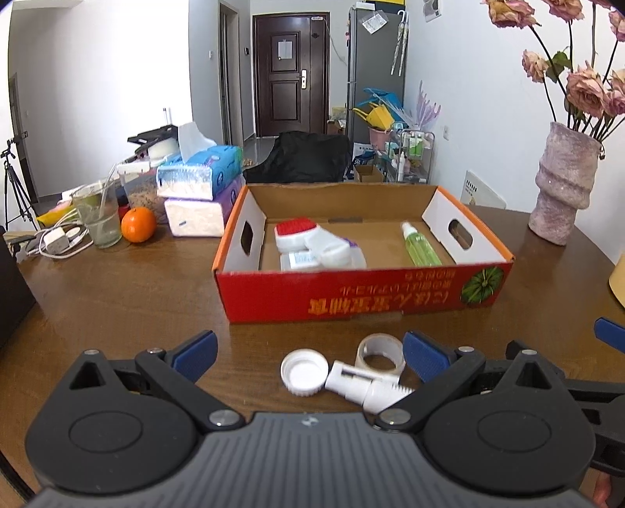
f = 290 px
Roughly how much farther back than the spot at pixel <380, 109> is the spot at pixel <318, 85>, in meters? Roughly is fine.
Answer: 1.6
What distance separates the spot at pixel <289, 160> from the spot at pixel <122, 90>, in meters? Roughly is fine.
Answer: 2.0
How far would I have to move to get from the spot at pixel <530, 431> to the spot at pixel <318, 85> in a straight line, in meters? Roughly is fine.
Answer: 4.7
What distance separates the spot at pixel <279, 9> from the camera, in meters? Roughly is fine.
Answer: 3.1
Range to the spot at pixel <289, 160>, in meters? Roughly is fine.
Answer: 1.7
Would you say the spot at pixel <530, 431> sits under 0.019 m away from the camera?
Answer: No.
